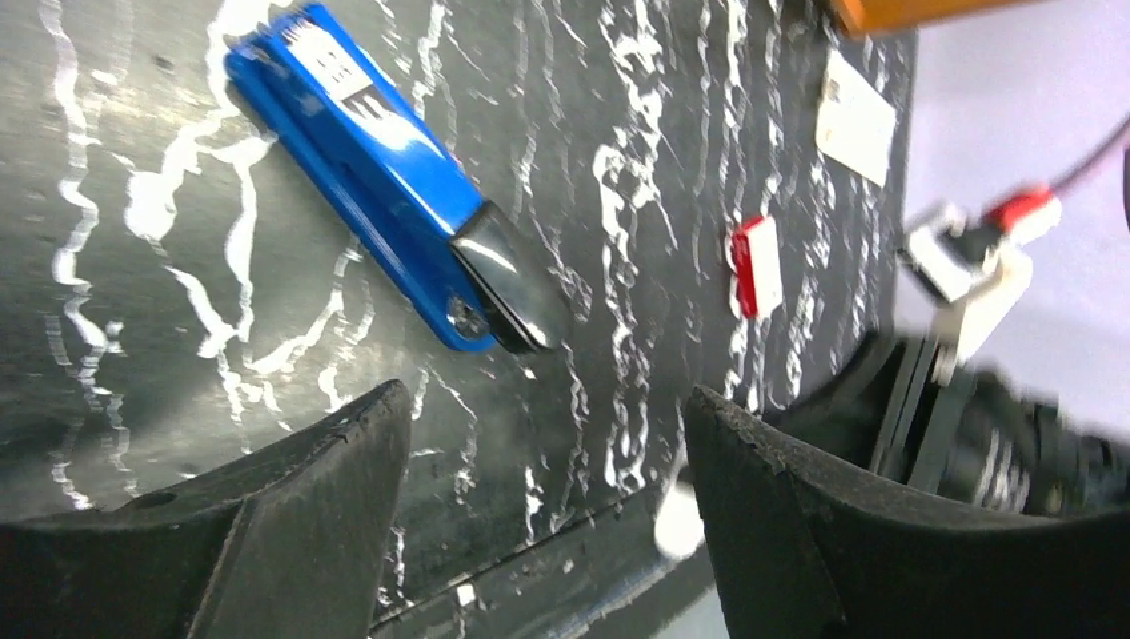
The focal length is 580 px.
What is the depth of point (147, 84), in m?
0.177
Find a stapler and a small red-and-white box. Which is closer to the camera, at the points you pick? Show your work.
Stapler: pixel (449, 246), depth ≈ 20.1 cm
Small red-and-white box: pixel (754, 238), depth ≈ 41.8 cm
Depths: 20.1 < 41.8
Closer: stapler
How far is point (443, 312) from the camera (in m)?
0.249
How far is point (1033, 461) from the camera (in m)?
0.228
